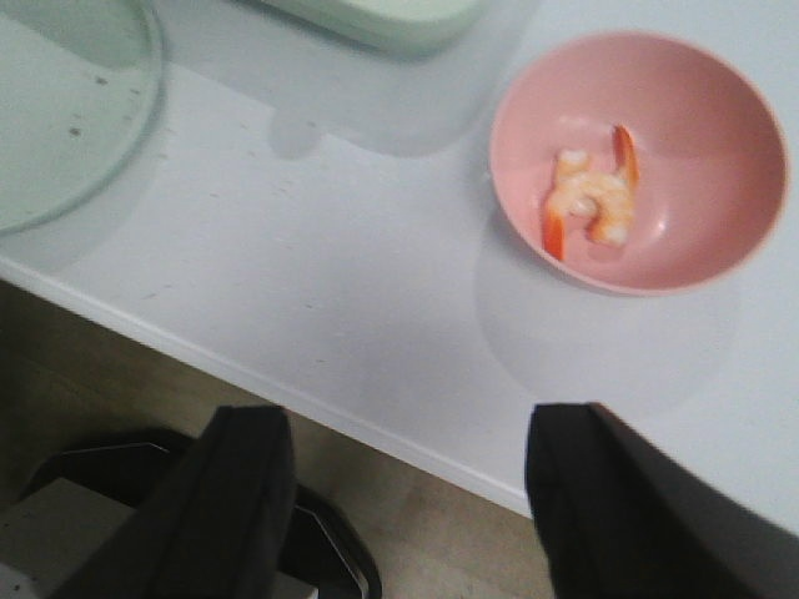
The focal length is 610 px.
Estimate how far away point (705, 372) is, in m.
0.313
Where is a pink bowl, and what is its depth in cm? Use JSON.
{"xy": [705, 131], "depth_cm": 31.3}
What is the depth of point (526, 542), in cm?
103.1
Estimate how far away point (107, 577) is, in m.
0.070
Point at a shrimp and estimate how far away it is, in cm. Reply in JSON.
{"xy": [597, 196], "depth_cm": 31.5}
